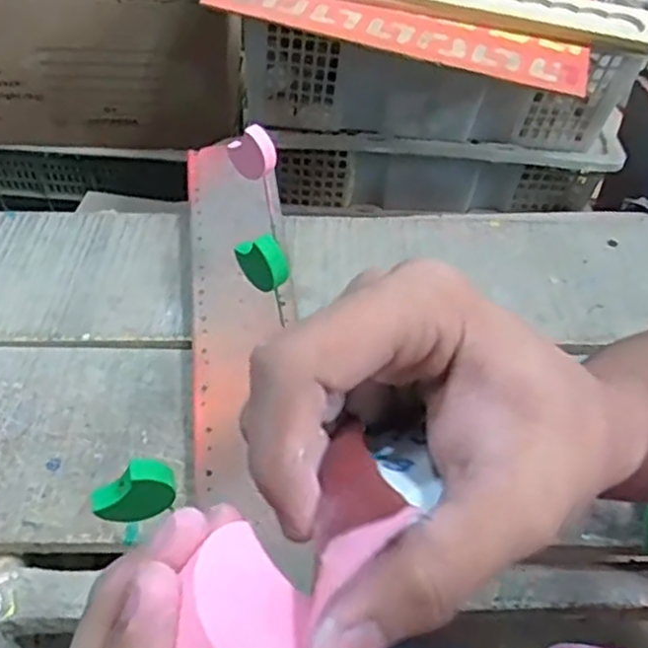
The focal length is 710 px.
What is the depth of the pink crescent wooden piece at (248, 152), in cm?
54.9
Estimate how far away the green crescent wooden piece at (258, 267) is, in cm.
46.2
